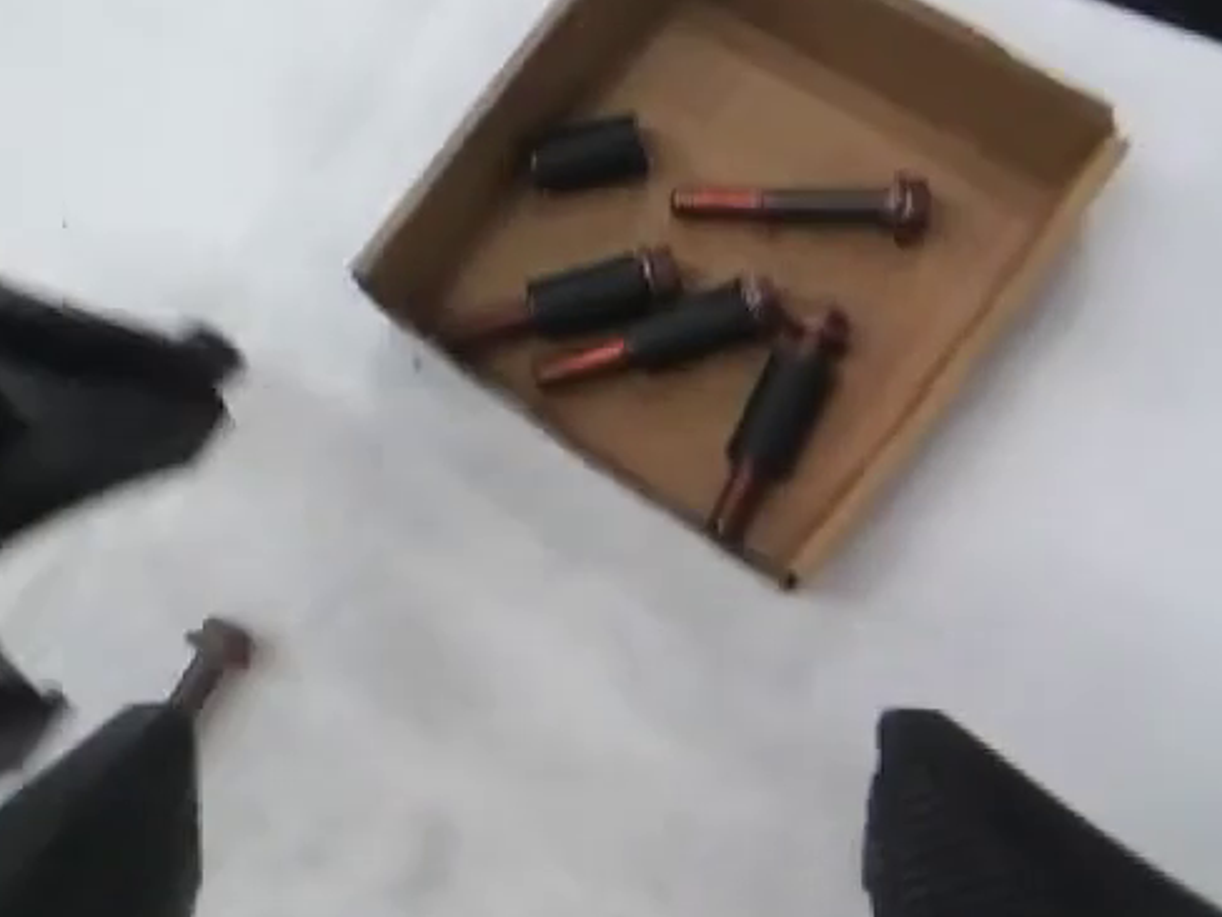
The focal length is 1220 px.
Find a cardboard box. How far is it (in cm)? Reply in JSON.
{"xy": [770, 63], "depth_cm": 38.5}
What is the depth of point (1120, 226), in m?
0.36
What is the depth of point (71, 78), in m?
0.42
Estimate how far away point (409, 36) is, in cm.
40.8
